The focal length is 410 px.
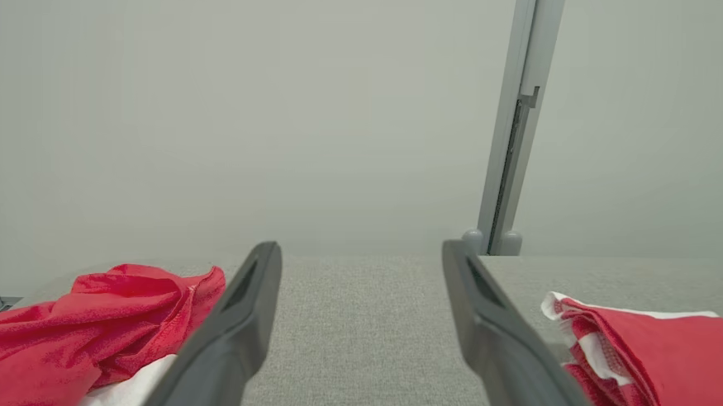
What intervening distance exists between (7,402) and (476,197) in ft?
2.223

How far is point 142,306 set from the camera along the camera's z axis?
0.892 feet

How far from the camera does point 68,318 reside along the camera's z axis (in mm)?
225

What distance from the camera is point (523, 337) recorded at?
2.82 inches

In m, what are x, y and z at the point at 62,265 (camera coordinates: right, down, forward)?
(-0.576, 0.121, 0.779)

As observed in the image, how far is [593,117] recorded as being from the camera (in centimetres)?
67.3

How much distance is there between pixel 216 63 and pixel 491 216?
1.770 feet

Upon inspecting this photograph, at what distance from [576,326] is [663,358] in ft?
0.152

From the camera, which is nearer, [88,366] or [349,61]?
[88,366]

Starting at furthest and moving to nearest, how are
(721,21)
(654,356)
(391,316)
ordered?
(721,21), (391,316), (654,356)

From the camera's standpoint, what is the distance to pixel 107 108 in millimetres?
663

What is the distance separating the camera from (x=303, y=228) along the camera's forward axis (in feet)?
2.477

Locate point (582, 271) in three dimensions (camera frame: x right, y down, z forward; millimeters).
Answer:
(232, 72, 409)

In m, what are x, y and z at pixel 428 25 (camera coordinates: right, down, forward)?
(0.103, -0.268, 0.619)

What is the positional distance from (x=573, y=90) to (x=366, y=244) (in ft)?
1.450

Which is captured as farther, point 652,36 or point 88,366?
point 652,36

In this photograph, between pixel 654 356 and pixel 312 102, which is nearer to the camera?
pixel 654 356

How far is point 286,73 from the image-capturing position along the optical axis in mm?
645

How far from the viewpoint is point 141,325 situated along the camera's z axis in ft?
0.898

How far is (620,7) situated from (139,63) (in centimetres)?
73.8

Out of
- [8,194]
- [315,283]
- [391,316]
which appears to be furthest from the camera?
[8,194]

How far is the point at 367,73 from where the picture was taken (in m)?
0.647

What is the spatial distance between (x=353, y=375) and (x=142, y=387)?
0.428ft
